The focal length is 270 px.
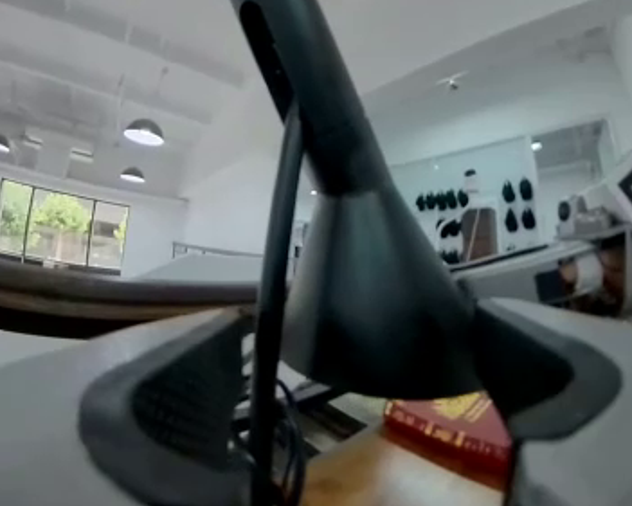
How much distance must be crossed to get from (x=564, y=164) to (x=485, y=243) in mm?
3316

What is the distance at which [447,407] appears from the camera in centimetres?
49.3

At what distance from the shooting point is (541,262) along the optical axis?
13.9cm

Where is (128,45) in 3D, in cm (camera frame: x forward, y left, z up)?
(273.1, 276.8, 264.1)

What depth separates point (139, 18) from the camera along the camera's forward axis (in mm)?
2424

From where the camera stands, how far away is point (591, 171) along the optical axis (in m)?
2.581

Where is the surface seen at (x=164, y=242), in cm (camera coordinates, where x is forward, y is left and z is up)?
(646.4, 370.4, 12.0)

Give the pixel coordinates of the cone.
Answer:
[370,278]

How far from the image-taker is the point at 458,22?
1.188 meters

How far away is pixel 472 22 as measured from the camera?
1.116 m

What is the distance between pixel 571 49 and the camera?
173.5 cm

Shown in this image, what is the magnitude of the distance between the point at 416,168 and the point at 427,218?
2.588 ft

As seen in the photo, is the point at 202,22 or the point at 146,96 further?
the point at 146,96

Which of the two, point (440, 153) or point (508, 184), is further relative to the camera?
point (440, 153)

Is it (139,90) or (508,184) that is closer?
(508,184)

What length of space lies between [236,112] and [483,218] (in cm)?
420.0

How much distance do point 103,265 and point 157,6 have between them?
18.343 feet

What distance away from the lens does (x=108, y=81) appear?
344.8 centimetres
